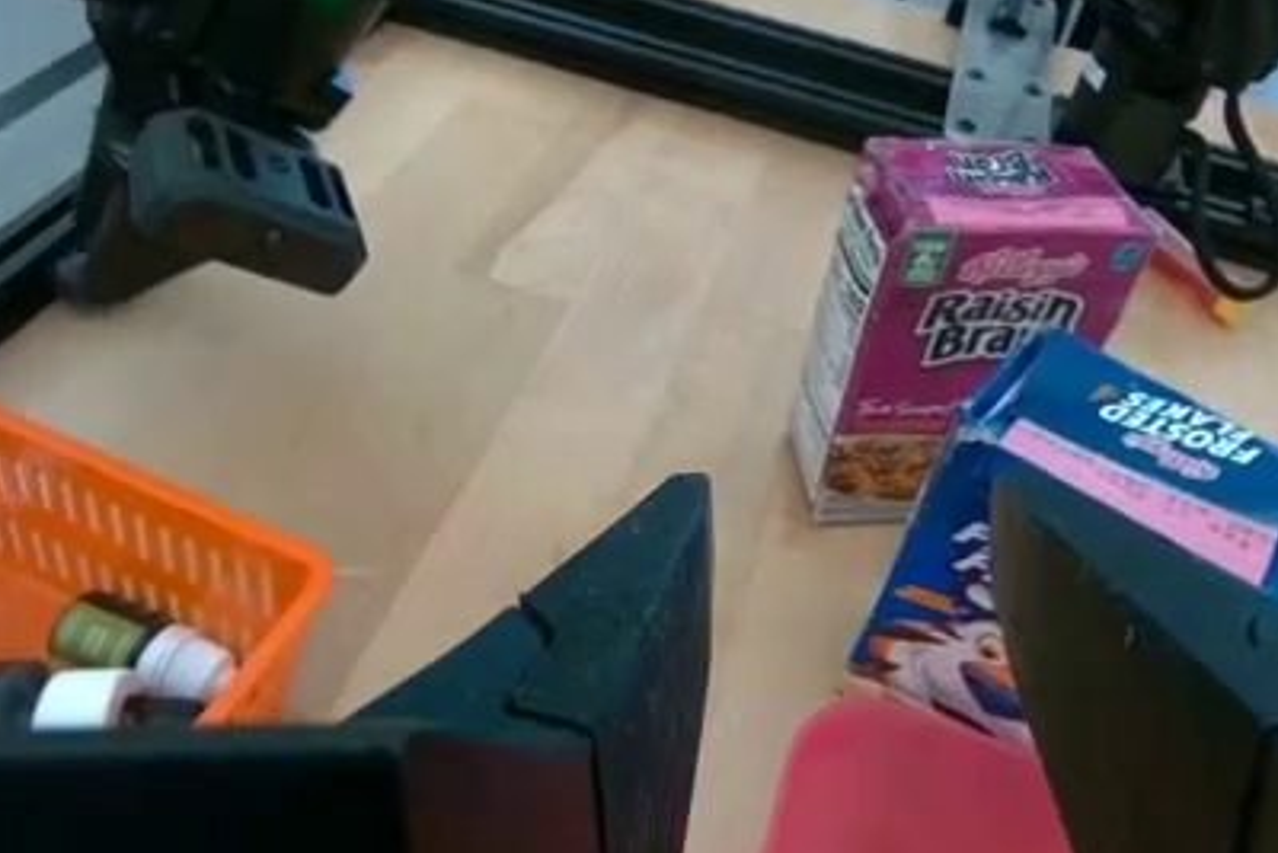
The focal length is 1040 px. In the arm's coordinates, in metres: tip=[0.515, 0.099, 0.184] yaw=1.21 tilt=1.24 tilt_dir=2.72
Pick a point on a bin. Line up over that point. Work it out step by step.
Bin: pixel (23, 525)
Spot straight below the gripper: below the picture
Error right in the picture ≈ -0.171 m
Error up in the picture ≈ 0.095 m
Picture right, in the arm's axes = (cos(yaw), sin(yaw)) = (cos(1.21), sin(1.21)) = (0.353, 0.936)
Picture up, in the arm's axes = (-sin(yaw), cos(yaw)) = (-0.936, 0.353)
Move = error right · picture right + error up · picture up = -0.171 · (0.353, 0.936) + 0.095 · (-0.936, 0.353) = (-0.149, -0.127) m
Target = tip + move = (0.515, 0.099) + (-0.149, -0.127) = (0.366, -0.028) m
Length of the move = √((-0.149)² + (-0.127)²) = 0.196 m
Already lined up (within 0.02 m)? 0.196 ≥ 0.02, so no
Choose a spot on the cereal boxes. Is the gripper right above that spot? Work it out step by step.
Cereal boxes: pixel (950, 317)
Spot straight below the gripper: below the picture
Error right in the picture ≈ 0.058 m
Error up in the picture ≈ 0.144 m
Picture right, in the arm's axes = (cos(yaw), sin(yaw)) = (cos(1.21), sin(1.21)) = (0.353, 0.936)
Picture up, in the arm's axes = (-sin(yaw), cos(yaw)) = (-0.936, 0.353)
Move = error right · picture right + error up · picture up = 0.058 · (0.353, 0.936) + 0.144 · (-0.936, 0.353) = (-0.114, 0.105) m
Target = tip + move = (0.515, 0.099) + (-0.114, 0.105) = (0.401, 0.204) m
Length of the move = √((-0.114)² + 0.105²) = 0.155 m
Lined up (within 0.02 m)? 0.155 ≥ 0.02, so no
